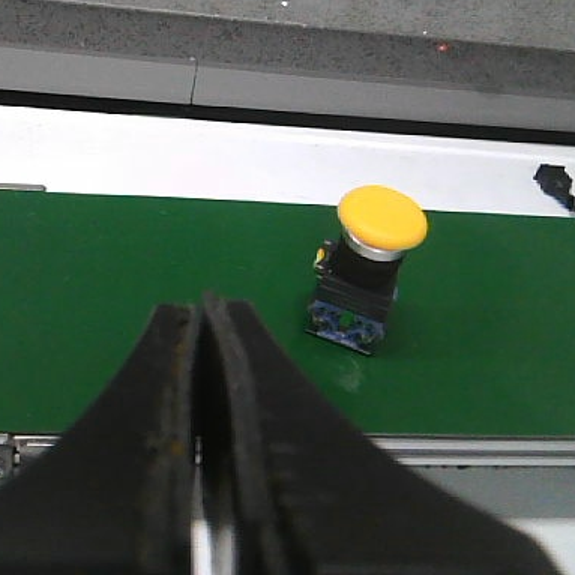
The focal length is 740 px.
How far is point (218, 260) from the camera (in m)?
0.39
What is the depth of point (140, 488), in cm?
6.2
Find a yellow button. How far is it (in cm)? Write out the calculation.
Pixel: (383, 218)
Endpoints: (342, 198), (424, 239)
Apparent size = sqrt((424 - 342)^2 + (239 - 198)^2) = 92 px
True size ≈ 3.9 cm
Depth = focal length * true size / apparent size = 740 * 3.9 / 92 = 31.4 cm
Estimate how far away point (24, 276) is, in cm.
36.5
